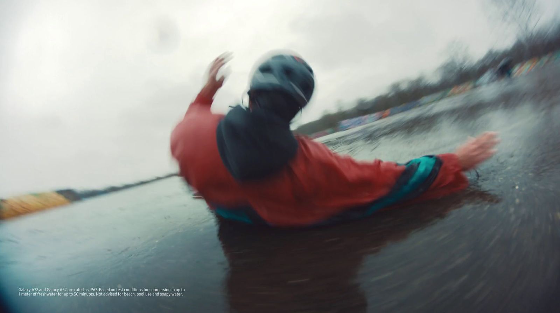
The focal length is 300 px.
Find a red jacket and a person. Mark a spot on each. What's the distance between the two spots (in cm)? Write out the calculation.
Red jacket: at (298, 179), depth ≈ 106.4 cm
Person: at (298, 164), depth ≈ 106.0 cm
Offset across the image ≈ 5.6 cm
Depth offset = 106.4 - 106.0 = 0.4 cm
Total distance = √(offset across the image² + depth offset²) = √(5.6² + 0.4²) = 5.6 cm
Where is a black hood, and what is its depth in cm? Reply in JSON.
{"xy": [254, 143], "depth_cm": 97.5}
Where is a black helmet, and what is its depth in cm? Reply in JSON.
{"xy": [285, 78], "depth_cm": 97.0}
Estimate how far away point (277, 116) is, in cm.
100.3
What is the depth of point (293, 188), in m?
1.075
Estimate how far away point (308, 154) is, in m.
1.084
